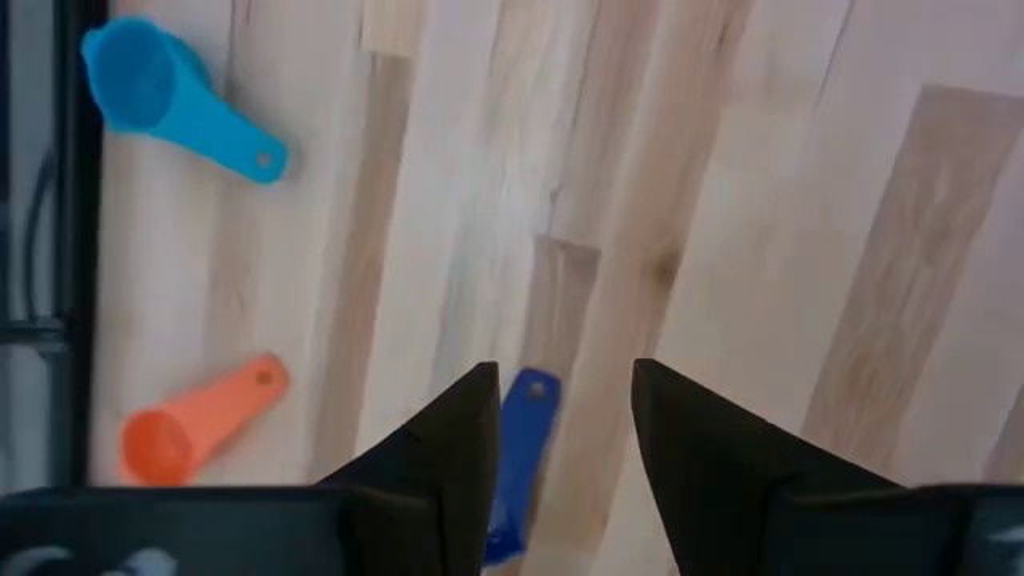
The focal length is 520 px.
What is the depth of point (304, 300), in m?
0.35
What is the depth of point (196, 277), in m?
0.36
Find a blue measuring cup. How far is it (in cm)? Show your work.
Position in the image: (154, 96)
Endpoints: (93, 30), (234, 170)
Size in the image = √((234 − 93)² + (170 − 30)²) = 199 px
Physical size ≈ 12.0 cm
Distance from the camera = focal length × physical size ÷ size in the image = 520 × 12.0 ÷ 199 = 31.4 cm
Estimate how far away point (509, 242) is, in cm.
30.9
